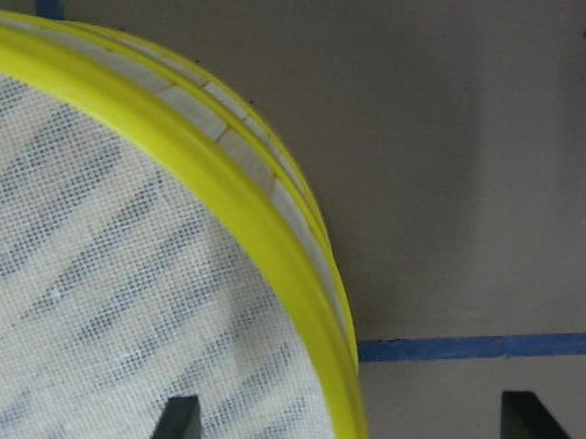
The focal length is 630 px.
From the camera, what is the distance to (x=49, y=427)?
0.18 metres

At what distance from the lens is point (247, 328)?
0.17m

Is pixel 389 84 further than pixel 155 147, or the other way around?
pixel 389 84

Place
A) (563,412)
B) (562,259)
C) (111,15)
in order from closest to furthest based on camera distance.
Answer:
(111,15), (562,259), (563,412)

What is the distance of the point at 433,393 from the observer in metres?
0.27

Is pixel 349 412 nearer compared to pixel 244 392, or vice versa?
pixel 349 412

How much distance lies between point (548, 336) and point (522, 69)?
0.11 meters

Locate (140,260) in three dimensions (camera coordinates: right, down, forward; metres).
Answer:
(-0.039, 0.010, 0.161)

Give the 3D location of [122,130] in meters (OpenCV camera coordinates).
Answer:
(-0.034, -0.018, 0.124)

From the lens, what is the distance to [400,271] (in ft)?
0.84

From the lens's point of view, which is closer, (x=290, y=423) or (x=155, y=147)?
(x=155, y=147)

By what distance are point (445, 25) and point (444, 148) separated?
1.80 inches

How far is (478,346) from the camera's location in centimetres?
26.4

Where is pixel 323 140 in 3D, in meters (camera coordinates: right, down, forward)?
(0.012, -0.030, 0.240)

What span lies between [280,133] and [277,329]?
97 mm

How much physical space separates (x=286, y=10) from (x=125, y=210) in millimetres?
109

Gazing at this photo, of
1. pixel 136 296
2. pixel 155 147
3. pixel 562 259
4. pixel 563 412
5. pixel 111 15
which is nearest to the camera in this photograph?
pixel 155 147

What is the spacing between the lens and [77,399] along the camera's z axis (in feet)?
0.57

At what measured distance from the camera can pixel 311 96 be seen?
9.27 inches

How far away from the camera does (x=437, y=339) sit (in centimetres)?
26.4

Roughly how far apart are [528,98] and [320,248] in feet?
0.39

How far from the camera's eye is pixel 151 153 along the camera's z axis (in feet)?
0.41

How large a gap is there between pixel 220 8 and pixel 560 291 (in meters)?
0.17
